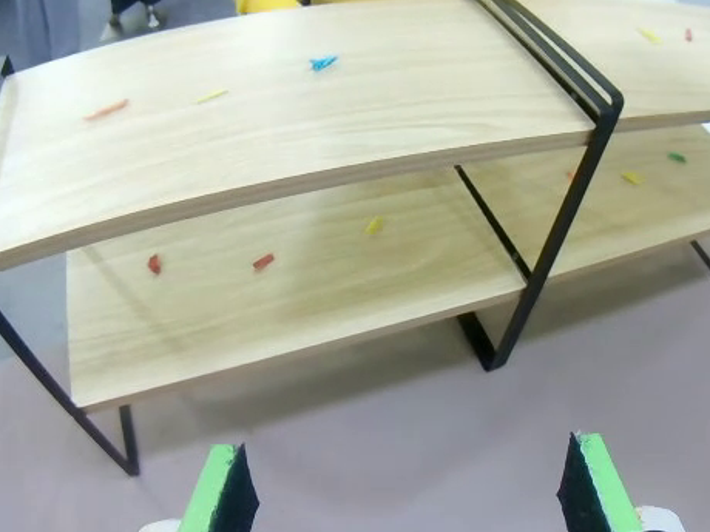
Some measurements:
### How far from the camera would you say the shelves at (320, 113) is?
around 342 millimetres

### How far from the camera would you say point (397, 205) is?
around 533 millimetres

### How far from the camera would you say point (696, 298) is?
around 668 millimetres

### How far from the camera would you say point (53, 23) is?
around 1829 millimetres

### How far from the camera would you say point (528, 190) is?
around 560 millimetres

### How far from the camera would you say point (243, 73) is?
around 369 millimetres

